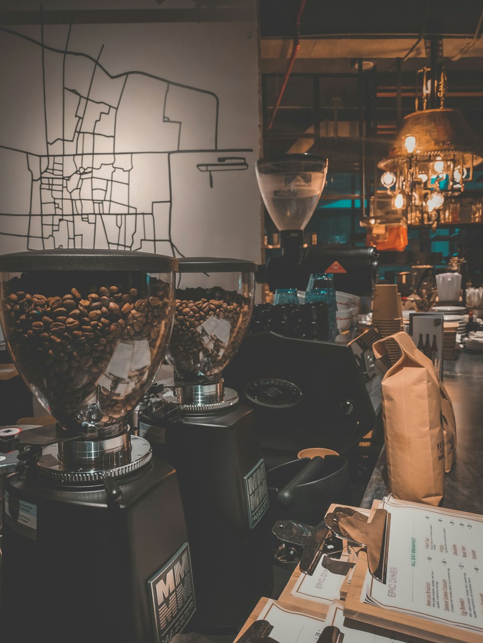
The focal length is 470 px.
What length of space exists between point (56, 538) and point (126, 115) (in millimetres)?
2646

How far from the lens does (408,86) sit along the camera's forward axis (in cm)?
526

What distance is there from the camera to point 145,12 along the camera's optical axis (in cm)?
258

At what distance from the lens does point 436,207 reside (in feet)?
17.9

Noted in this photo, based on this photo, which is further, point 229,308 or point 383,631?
point 229,308

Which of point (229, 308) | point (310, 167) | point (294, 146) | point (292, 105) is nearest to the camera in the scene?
point (229, 308)

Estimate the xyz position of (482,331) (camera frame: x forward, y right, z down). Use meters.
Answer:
(2.84, 1.46, 0.06)

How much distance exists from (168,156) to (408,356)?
7.41 ft

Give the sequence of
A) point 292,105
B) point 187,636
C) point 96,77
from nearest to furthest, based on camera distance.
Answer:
point 187,636
point 96,77
point 292,105

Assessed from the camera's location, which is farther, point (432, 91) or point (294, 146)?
point (294, 146)

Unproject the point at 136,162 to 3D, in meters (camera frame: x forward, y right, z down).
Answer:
(2.69, -0.60, -0.91)

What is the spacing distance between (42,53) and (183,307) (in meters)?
2.59

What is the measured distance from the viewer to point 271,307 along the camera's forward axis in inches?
44.4

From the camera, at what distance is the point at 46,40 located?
8.57ft

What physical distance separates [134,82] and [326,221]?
1144 centimetres

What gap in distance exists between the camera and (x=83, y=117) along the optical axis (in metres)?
2.67

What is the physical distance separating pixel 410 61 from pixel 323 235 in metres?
9.07

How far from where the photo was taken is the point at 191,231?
2.73m

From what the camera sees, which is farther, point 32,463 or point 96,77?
point 96,77

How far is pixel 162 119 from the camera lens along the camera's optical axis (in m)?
2.67

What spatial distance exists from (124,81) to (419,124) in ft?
7.10

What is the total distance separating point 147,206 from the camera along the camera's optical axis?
8.91ft

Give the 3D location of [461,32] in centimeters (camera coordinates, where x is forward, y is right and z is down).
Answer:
(308, 144, -190)
